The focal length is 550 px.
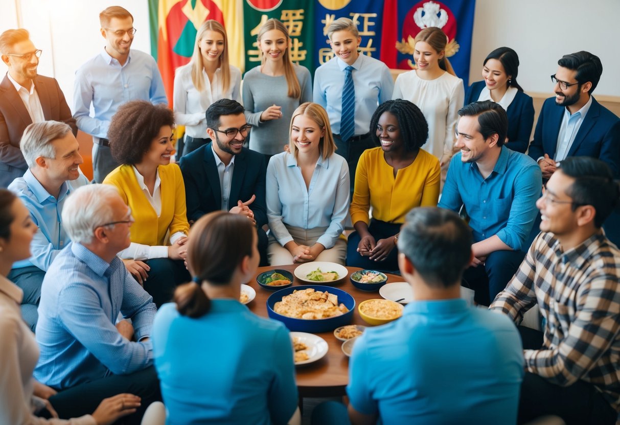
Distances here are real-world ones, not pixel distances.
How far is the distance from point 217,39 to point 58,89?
3.79 ft

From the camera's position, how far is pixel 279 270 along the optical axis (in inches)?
107

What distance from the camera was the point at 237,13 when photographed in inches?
207

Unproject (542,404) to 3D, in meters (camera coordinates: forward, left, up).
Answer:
(1.91, -0.81, -0.66)

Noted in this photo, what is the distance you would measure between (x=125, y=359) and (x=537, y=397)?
1.46m

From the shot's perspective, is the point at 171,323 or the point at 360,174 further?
the point at 360,174

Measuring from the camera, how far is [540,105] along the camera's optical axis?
17.8 feet

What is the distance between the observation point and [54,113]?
3760mm

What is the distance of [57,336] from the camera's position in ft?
6.51

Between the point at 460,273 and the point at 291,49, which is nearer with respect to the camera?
the point at 460,273

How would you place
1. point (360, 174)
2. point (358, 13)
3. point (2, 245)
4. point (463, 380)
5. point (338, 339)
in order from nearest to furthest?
point (463, 380), point (2, 245), point (338, 339), point (360, 174), point (358, 13)

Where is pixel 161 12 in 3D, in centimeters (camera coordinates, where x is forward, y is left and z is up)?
(529, 142, 192)

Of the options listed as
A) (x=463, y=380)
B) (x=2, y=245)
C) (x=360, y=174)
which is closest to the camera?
(x=463, y=380)

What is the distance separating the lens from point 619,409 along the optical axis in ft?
6.24

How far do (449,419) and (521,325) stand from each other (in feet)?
3.92

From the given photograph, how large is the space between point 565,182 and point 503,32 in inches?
154

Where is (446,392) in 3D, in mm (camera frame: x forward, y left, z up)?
(1401, -347, -456)

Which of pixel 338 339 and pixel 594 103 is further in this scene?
pixel 594 103

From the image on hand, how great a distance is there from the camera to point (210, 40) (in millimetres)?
3922

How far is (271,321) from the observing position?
1.55 meters

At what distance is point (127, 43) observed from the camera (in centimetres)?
391

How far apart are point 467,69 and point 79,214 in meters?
4.33

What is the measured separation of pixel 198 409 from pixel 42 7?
501cm
